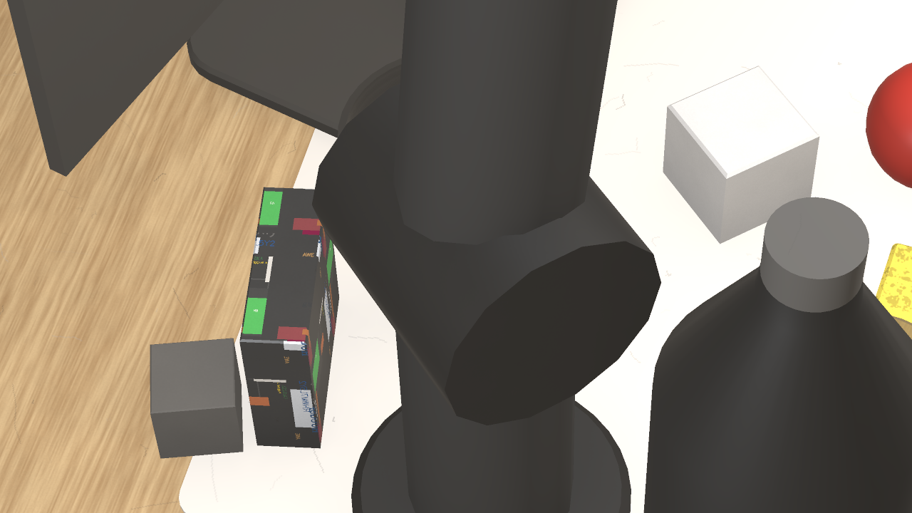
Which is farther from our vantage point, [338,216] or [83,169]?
[83,169]

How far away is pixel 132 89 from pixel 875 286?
0.34m

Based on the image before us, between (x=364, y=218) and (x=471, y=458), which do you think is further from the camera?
(x=471, y=458)

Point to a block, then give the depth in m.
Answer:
(739, 152), 1.042 m

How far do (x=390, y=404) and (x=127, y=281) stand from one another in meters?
0.14

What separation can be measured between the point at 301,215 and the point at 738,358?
0.33 m

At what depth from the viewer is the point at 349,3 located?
115.8 centimetres

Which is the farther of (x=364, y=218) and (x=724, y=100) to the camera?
(x=724, y=100)

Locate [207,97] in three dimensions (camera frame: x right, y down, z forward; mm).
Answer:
(-119, -76, 1138)

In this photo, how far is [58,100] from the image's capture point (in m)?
0.90

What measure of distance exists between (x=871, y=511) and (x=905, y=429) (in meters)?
0.03

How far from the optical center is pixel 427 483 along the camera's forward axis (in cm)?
91.4

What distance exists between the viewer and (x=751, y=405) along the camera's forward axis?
0.71 metres

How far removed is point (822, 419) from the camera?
703 millimetres

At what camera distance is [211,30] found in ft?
3.77

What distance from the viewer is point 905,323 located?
35.18 inches

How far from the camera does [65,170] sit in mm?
921

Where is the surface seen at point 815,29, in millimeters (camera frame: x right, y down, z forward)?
(175, -110, 1152)
